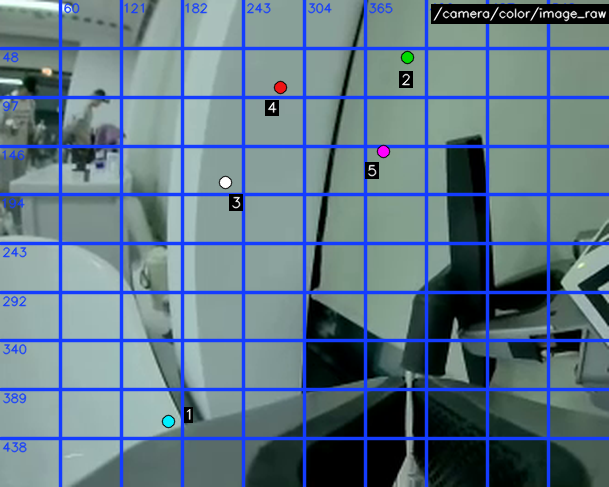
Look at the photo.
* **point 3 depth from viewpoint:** 38 centimetres.
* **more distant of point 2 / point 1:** Point 1.
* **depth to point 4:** 38 centimetres.
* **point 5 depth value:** 37 centimetres.
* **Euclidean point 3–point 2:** 30 centimetres.
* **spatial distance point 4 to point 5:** 17 centimetres.
